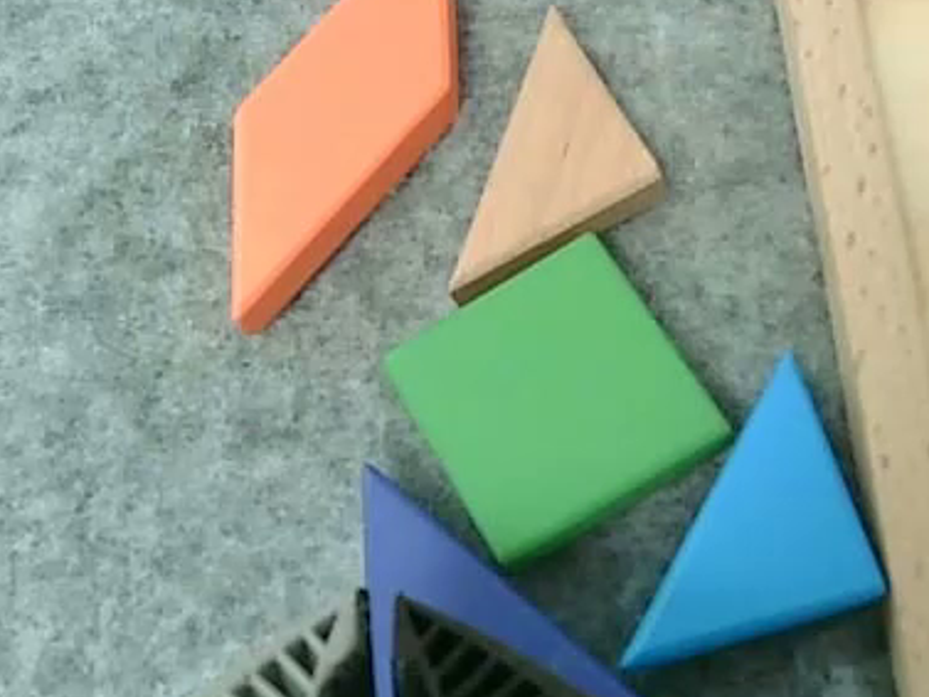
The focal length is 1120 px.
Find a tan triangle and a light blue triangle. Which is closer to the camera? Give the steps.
Tan triangle: at (572, 173), depth ~ 16.1 cm
Light blue triangle: at (774, 555), depth ~ 13.6 cm
Compare the depths: 13.6 < 16.1
Closer to the camera: light blue triangle
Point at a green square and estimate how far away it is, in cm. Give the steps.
Pixel: (560, 407)
Endpoints: (446, 466), (663, 335)
Apparent span = sqrt((663 - 446)**2 + (466 - 335)**2) = 253 px
True span ~ 3.4 cm
Depth = focal length * true span / apparent span = 1120 * 3.4 / 253 = 15.1 cm
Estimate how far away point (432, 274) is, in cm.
16.9
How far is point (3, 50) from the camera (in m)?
0.19
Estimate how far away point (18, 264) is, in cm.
17.8
